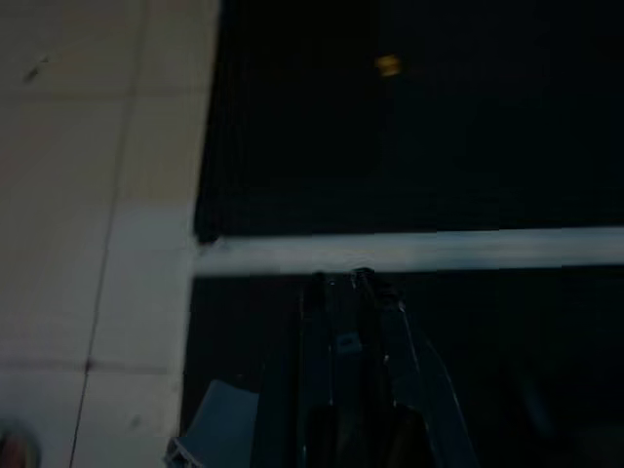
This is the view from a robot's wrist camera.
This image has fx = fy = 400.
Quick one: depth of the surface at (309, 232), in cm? 71.9cm
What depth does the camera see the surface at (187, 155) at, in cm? 81.9cm
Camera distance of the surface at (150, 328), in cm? 75.4cm
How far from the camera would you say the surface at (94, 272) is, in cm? 80.6cm
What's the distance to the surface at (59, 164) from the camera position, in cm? 86.5cm
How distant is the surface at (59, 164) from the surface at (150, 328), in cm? 42.7cm
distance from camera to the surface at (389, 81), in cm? 79.8cm
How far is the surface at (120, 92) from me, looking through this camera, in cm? 88.0cm
